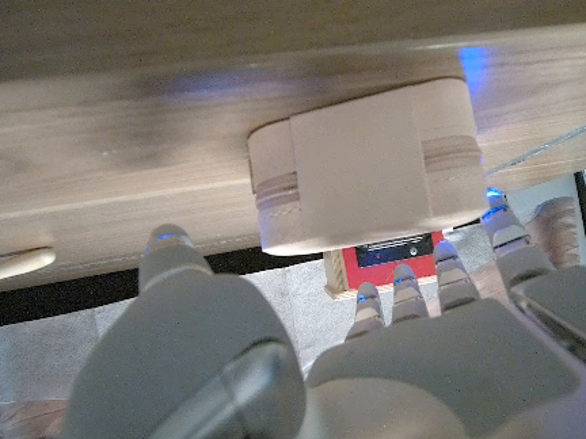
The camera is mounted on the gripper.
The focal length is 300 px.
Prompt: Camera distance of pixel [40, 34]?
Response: about 9.1 cm

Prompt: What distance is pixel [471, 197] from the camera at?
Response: about 10.4 cm

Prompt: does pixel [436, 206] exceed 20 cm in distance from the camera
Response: no

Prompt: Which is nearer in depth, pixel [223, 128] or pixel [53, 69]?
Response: pixel [53, 69]

